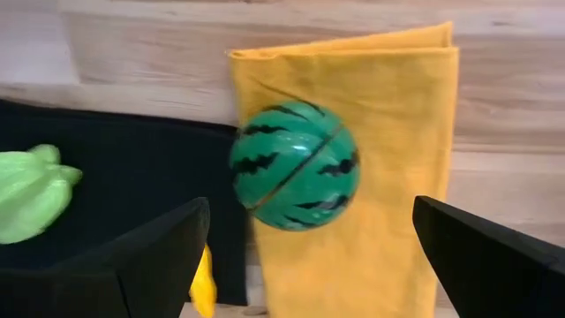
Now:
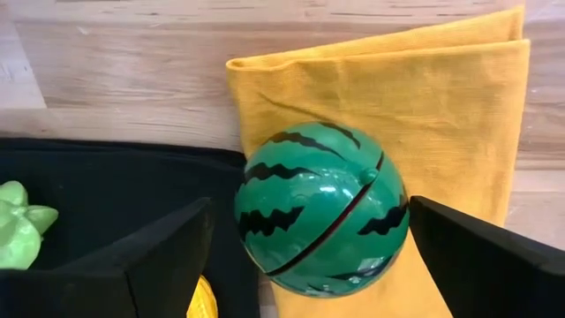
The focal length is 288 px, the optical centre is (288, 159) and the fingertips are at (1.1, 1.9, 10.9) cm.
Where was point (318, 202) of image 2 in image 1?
[290, 150]
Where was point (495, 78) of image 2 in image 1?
[433, 75]
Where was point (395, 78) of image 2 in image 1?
[356, 71]
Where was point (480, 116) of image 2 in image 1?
[422, 104]
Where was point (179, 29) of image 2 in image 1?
[193, 26]
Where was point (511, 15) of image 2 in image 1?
[442, 28]
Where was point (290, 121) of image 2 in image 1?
[276, 100]
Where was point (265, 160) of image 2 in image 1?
[254, 122]
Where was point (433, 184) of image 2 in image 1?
[388, 157]
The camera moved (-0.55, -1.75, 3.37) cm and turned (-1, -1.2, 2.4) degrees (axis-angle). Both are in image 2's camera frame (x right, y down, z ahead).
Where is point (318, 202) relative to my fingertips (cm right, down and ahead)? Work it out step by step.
Match in image 1: (290, 150)
Lens distortion: small
Without the rotation = (290, 150) rotated by (1, 1.2, -2.4) degrees = (296, 145)
Shift in y = 145 - 202 = -57 px
Pixels from centre = 145 - 159 = -14 px
Depth = (focal length * move down - pixels from centre * move ahead) / shift = (288 * (-1.75) - (-14) * 3.37) / (-57) = (-504 - (-47.18)) / (-57) = -456.82 / (-57) = 8.0 cm
Right of the camera = (x - centre x) * depth / focal length = (318 - 288) * 8.0 / 288 = 0.8 cm
Down from the camera = (y - centre y) * depth / focal length = (202 - 159) * 8.0 / 288 = 1.2 cm
From the fingertips = (right, down, depth) - fingertips = (0.8, 1.2, 8.0) - (1.1, 1.9, 10.9) = (-0.3, -0.7, -2.9) cm
If I closed now, would that point be between the fingertips? maybe
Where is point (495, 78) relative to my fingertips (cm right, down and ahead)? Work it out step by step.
Match in image 1: (433, 75)
Lens distortion: small
Without the rotation = (433, 75) rotated by (1, 1.2, -2.4) degrees = (438, 62)
Shift in x = 438 - 495 = -57 px
Pixels from centre = 438 - 288 = 150 px
Depth = (focal length * move right - pixels from centre * move ahead) / shift = (288 * (-0.55) - 150 * 3.37) / (-57) = (-158.4 - 505.5) / (-57) = -663.9 / (-57) = 11.6 cm
Right of the camera ≈ 8.5 cm
Down from the camera ≈ -3.3 cm
From the fingertips = (right, down, depth) - fingertips = (8.5, -3.3, 11.6) - (1.1, 1.9, 10.9) = (7.4, -5.2, 0.7) cm
If I closed now, would that point be between the fingertips? no
